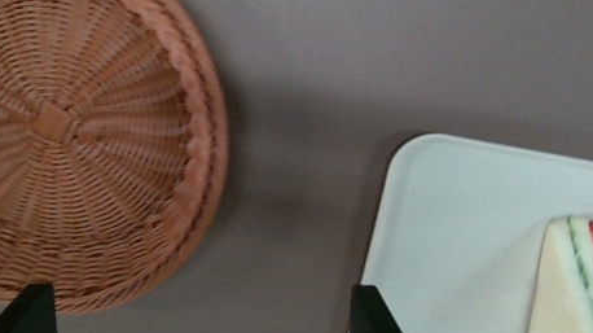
Operator check: the round reddish-brown basket at <40, 117> left or right of TCP?
Answer:
left
distance left right from fingers to the cream tray at <448, 227> (centimeters)? Use signs: + is right.
Answer:
17.6
in gripper frame, up/down to the round reddish-brown basket at <40, 117> (centimeters)? Positive means down.
Answer:
-2.1
Which way is the sandwich at <591, 318> from the fingertips, left or right, and how far (centimeters)? Positive means right.
Answer:
25.2
